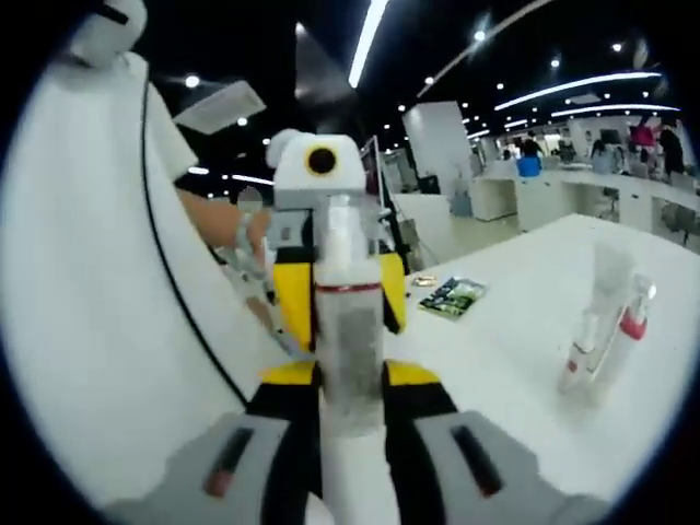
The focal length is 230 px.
* **the surface at (385, 217) or the surface at (416, 207) farther away:** The surface at (416, 207)
* **the surface at (498, 162) depth from viewpoint:** 276 cm
* **distance from camera to the surface at (505, 386):** 23 cm
* **the surface at (463, 277) depth value:** 55 cm
* **the surface at (523, 224) distance from viewpoint:** 240 cm
* **the surface at (303, 281) range from camera:** 11 cm
